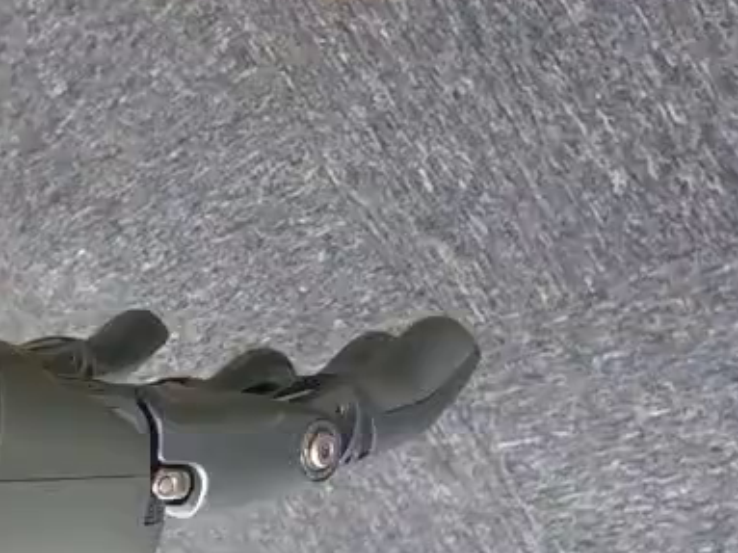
Prompt: The carpet at (x=677, y=170) is it farther from camera than pixel (x=548, y=446)?
Response: No

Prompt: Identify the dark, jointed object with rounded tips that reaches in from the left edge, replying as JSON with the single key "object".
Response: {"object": "robot hand"}

Prompt: Could you figure out which of pixel (x=343, y=293) and pixel (x=654, y=62) is farther away?
Response: pixel (x=343, y=293)

Prompt: Nearer to camera: pixel (x=646, y=106), or pixel (x=561, y=411)?
Response: pixel (x=646, y=106)

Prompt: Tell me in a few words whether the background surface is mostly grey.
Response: Yes, mostly grey.

Prompt: Which is closer to the camera if you compare pixel (x=534, y=347) and pixel (x=97, y=241)?
Response: pixel (x=534, y=347)

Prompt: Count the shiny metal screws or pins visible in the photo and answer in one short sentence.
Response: There are two shiny metal screws or pins.

